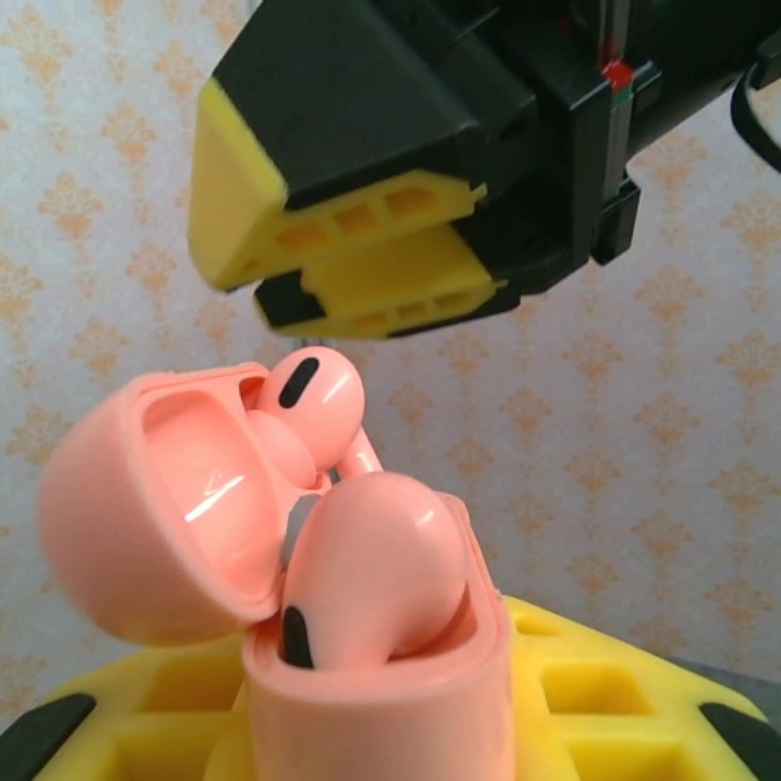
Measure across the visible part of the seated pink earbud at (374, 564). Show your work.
Real size ≈ 1.5 cm
Edge pixels: (374, 472), (374, 664)
Size in the image = 664 - 472 = 192 px
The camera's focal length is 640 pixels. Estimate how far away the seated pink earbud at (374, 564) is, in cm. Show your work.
Depth = focal length × real size / size in the image = 640 × 1.5 / 192 = 5.0 cm
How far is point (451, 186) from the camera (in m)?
0.121
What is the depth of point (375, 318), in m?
0.178
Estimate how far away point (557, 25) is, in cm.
11.5
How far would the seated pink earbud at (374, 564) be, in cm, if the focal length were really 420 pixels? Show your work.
Depth = focal length × real size / size in the image = 420 × 1.5 / 192 = 3.3 cm
